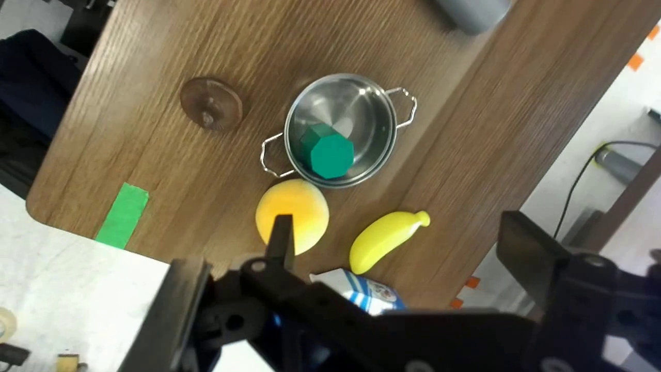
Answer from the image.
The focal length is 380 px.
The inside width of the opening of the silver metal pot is 0.087 m.
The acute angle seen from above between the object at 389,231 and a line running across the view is 35°.
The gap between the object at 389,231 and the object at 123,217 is 0.193 m.
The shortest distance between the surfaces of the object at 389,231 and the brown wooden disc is 0.165 m.
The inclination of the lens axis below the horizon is 63°.
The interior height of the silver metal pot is 0.028 m.
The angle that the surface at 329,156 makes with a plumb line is 86°.
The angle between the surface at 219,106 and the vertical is 80°.
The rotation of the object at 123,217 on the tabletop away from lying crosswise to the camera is 58°.
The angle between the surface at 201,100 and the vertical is 64°.
